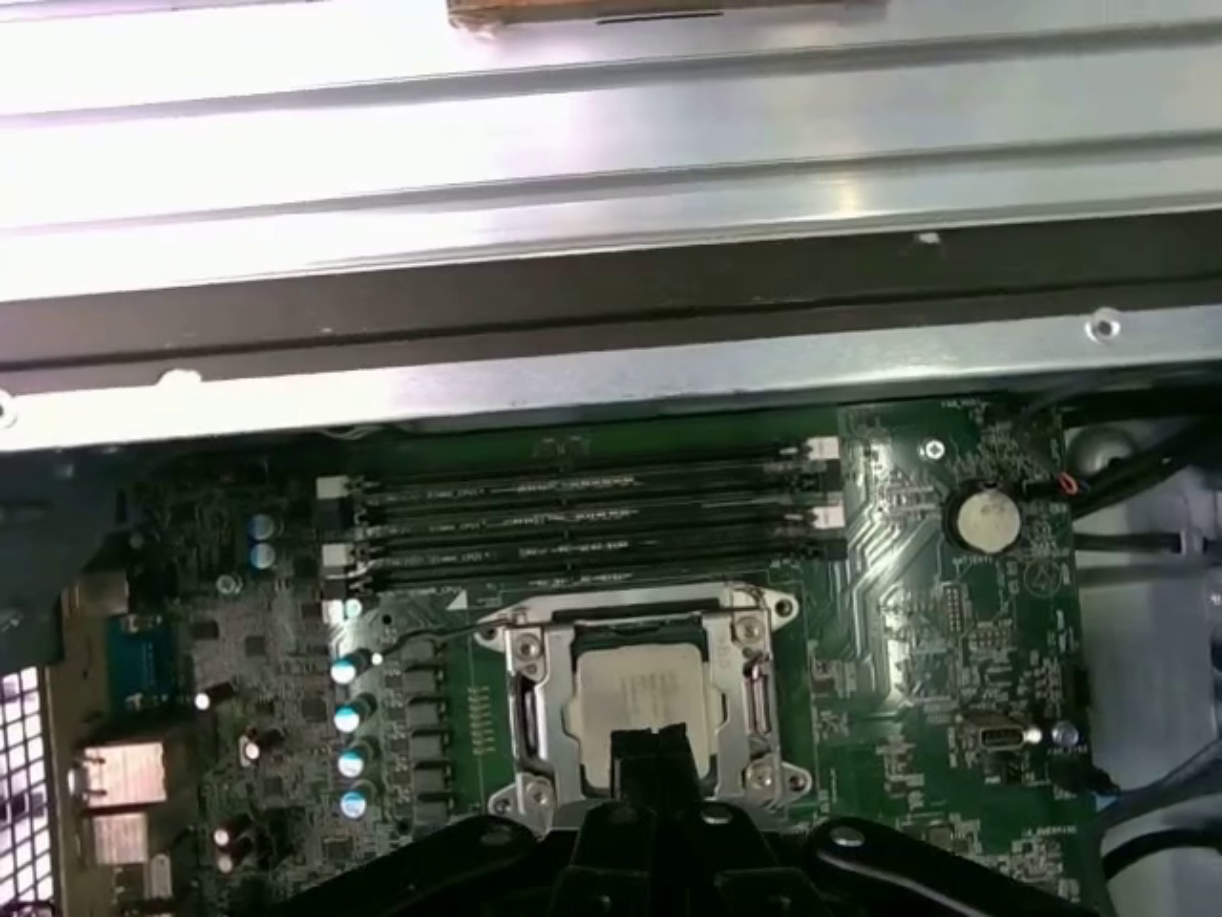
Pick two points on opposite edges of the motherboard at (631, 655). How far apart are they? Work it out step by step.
Actual size ≈ 30.5 cm
Opposite edges: (111, 665), (1079, 647)
Apparent size = √((1079 - 111)² + (665 - 647)²) = 968 px
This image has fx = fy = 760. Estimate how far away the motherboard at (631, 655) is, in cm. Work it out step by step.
Depth = focal length · actual size / apparent size = 760 · 30.5 / 968 = 23.9 cm
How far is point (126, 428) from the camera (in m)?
0.093
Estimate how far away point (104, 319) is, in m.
0.092
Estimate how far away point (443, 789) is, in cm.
23.6
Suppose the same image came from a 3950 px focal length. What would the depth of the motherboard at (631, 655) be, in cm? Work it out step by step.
Depth = focal length · actual size / apparent size = 3950 · 30.5 / 968 = 124.5 cm
